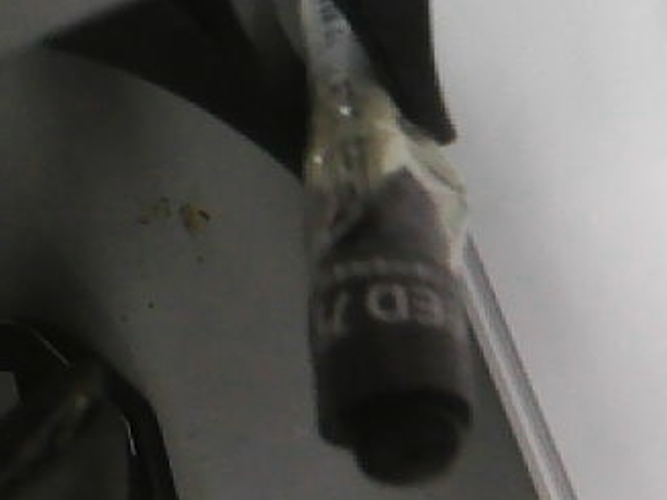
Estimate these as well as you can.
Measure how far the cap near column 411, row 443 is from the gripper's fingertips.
Close to 0.004 m.
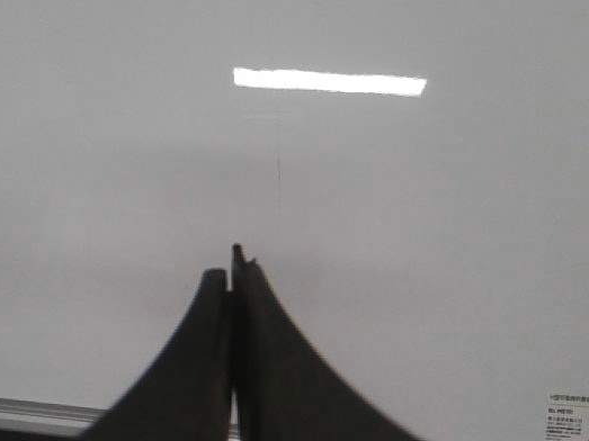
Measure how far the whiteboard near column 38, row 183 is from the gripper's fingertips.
Close to 0.241 m.
